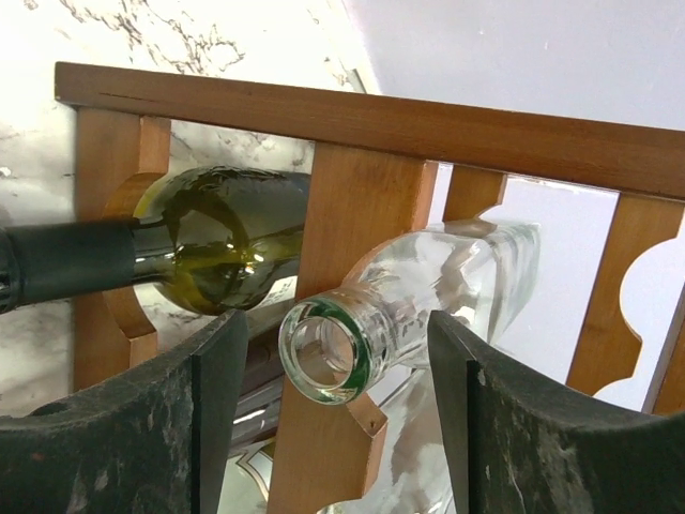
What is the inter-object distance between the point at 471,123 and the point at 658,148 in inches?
1.71

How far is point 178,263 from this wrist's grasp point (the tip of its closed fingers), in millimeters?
86

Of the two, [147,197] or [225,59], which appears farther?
[225,59]

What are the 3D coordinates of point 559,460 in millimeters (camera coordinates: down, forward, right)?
(24, 53, 25)

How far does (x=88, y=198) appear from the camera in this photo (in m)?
0.196

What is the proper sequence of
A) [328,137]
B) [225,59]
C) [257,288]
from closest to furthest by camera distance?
1. [328,137]
2. [257,288]
3. [225,59]

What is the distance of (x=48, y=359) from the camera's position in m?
0.210

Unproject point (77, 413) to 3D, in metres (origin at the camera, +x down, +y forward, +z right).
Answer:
(0.023, 0.069, -0.039)

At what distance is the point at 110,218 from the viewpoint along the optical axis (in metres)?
0.183

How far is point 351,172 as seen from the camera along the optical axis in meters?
0.143

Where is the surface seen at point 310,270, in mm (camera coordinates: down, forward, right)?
(4, 155, -10)

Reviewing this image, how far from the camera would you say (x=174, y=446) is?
0.286 feet

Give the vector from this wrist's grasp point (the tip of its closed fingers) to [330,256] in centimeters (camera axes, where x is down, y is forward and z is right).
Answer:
(-2.0, 0.2, -0.3)

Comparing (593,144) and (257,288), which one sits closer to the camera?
(593,144)

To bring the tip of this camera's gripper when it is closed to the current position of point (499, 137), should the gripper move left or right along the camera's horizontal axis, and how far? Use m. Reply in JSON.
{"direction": "right", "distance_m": 0.041}

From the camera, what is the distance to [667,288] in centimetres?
48.2

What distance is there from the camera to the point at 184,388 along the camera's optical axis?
92 millimetres

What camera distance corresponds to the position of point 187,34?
238 millimetres

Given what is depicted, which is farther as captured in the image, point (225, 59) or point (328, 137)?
point (225, 59)

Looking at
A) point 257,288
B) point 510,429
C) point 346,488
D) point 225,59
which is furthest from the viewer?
point 225,59

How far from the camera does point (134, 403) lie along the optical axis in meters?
0.076

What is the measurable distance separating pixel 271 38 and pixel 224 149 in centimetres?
8.1

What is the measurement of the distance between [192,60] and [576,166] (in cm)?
20.7

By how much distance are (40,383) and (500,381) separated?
0.208 m

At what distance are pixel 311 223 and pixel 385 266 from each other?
1.11 inches

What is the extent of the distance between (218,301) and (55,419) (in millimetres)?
159

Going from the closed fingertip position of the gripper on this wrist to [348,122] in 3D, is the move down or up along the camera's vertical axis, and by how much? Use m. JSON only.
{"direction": "up", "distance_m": 0.059}
